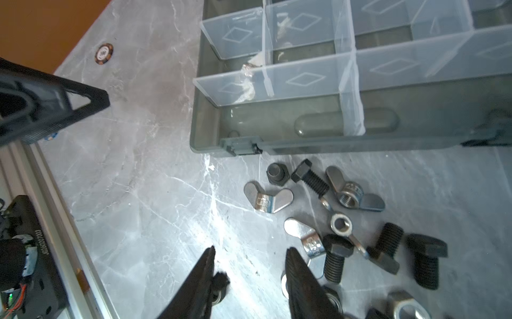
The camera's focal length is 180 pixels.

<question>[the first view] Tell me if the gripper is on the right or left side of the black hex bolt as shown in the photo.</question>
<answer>left</answer>
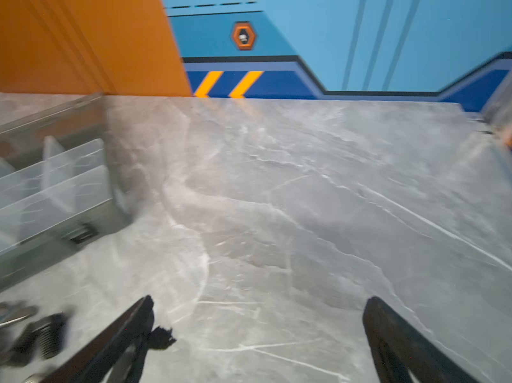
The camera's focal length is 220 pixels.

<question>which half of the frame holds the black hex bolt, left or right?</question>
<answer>left</answer>
